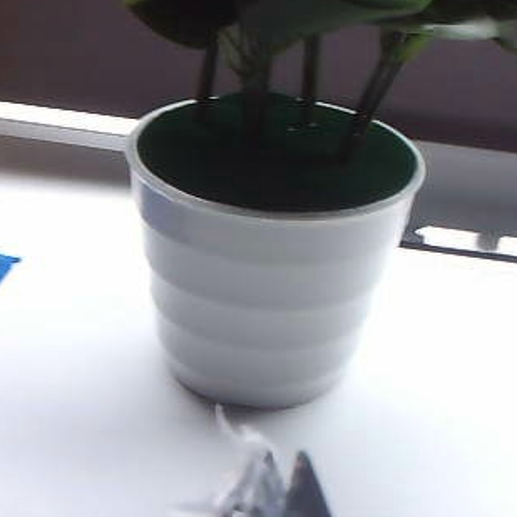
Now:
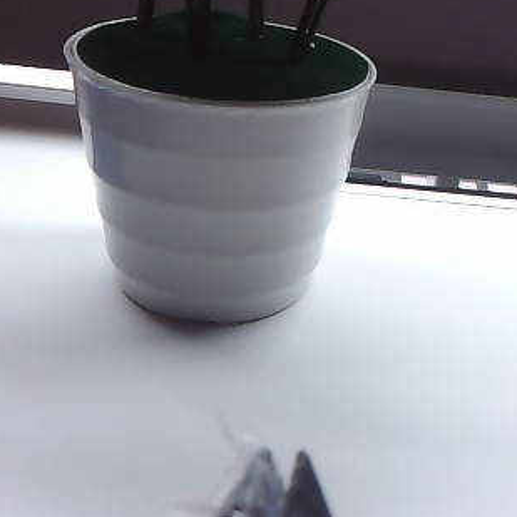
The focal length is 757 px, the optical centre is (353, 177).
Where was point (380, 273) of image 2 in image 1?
[420, 355]
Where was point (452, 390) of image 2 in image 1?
[488, 495]
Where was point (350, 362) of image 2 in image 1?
[387, 458]
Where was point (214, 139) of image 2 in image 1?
[263, 247]
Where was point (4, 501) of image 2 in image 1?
out of view
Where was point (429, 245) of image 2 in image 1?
[470, 322]
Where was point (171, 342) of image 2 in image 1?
[214, 429]
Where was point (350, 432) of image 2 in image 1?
out of view
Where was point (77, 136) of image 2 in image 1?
[131, 188]
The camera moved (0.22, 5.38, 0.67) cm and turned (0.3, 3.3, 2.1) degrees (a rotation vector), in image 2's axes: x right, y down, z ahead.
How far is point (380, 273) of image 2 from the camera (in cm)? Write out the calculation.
In image 1: (420, 355)
Lens distortion: small
Corrected for the turn = (420, 355) rotated by (-0.3, -3.3, -2.1) degrees = (383, 357)
Shift in y = 357 - 273 = 84 px
Pixels from centre = 357 - 177 = 180 px
Depth = (focal length · move down - pixels from centre · move ahead) / shift = (757 · 5.38 - 180 · 0.67) / 84 = (4072.66 - 120.6) / 84 = 3952.06 / 84 = 47.0 cm
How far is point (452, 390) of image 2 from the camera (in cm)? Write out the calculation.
In image 1: (488, 495)
Lens distortion: small
Corrected for the turn = (488, 495) rotated by (-0.3, -3.3, -2.1) degrees = (455, 492)
Shift in y = 492 - 390 = 102 px
Pixels from centre = 492 - 177 = 315 px
Depth = (focal length · move down - pixels from centre · move ahead) / shift = (757 · 5.38 - 315 · 0.67) / 102 = (4072.66 - 211.05) / 102 = 3861.61 / 102 = 37.9 cm
